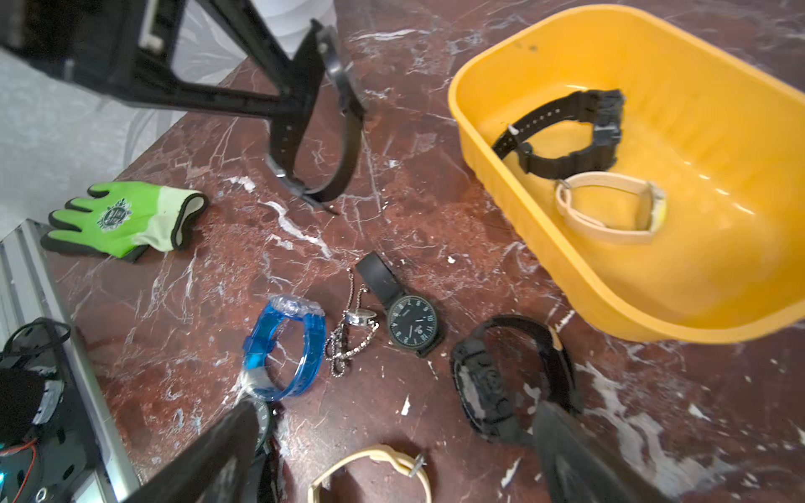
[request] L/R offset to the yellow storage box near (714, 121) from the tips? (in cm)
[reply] right by 22.7
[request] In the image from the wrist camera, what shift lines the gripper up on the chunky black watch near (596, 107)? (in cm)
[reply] right by 15.1, then up by 8.4
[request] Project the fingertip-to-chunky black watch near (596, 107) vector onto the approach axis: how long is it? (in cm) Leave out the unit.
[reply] 17.4
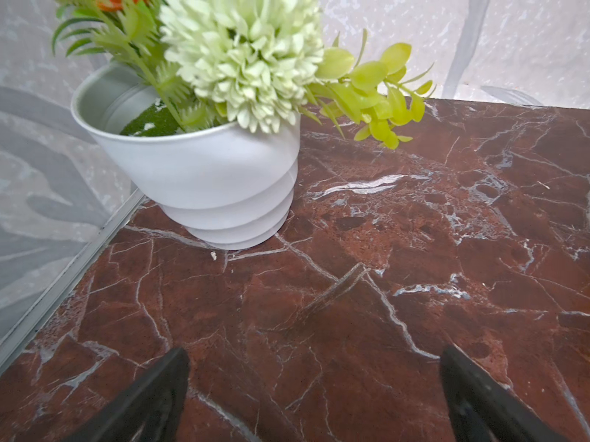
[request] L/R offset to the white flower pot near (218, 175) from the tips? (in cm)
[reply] left by 5.2
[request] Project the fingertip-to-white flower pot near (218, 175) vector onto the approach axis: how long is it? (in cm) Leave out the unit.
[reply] 6.5
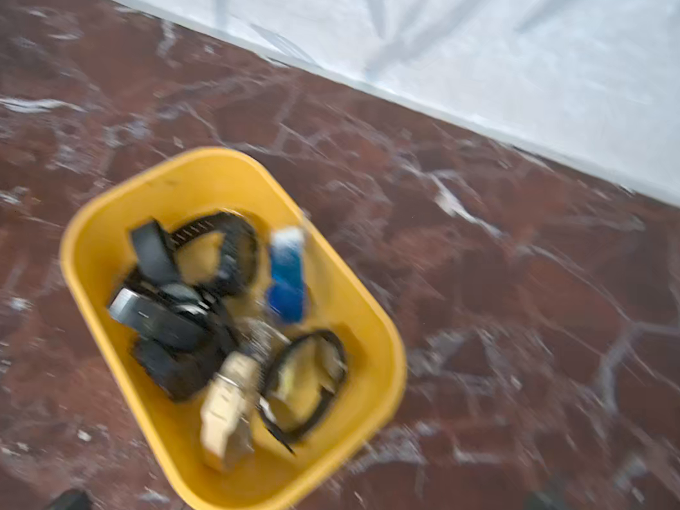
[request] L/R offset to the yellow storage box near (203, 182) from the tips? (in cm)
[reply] left by 9.0
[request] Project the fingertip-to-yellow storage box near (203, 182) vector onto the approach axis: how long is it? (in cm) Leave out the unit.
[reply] 30.5
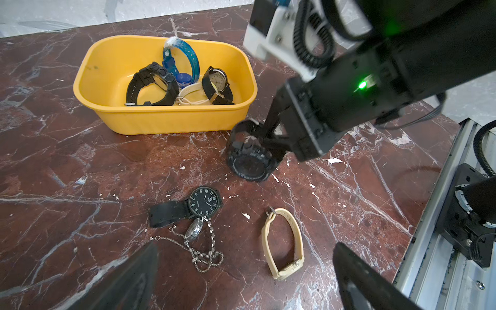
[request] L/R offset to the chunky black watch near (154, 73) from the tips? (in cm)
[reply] left by 15.5
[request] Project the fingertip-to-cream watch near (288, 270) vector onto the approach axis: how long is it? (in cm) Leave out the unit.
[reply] 5.1
